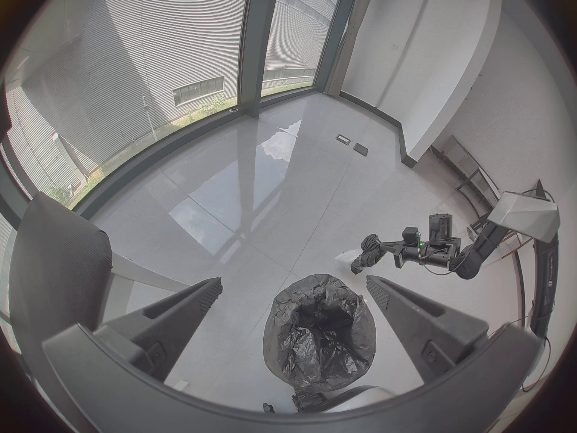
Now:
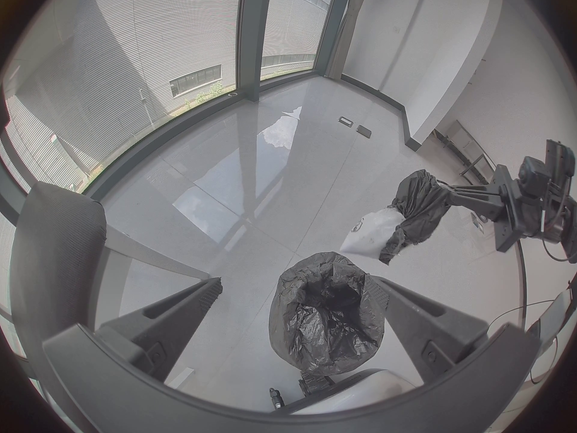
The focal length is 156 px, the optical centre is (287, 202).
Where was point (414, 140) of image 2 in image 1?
[410, 157]
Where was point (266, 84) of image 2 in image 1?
[267, 100]
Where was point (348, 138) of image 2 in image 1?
[345, 156]
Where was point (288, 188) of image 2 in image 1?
[285, 207]
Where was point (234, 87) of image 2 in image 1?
[235, 100]
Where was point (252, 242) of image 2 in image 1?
[249, 260]
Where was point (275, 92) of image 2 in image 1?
[275, 108]
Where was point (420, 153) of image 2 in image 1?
[415, 169]
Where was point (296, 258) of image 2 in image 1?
[291, 277]
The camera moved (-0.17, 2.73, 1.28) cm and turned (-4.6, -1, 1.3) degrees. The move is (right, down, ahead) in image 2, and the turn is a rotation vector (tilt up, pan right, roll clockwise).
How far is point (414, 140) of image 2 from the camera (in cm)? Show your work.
Match in image 1: (410, 157)
Lens distortion: too large to triangulate
Depth ≈ 109.7 cm
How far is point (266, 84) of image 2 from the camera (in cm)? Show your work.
Match in image 1: (267, 100)
Lens distortion: too large to triangulate
Depth ≈ 112.4 cm
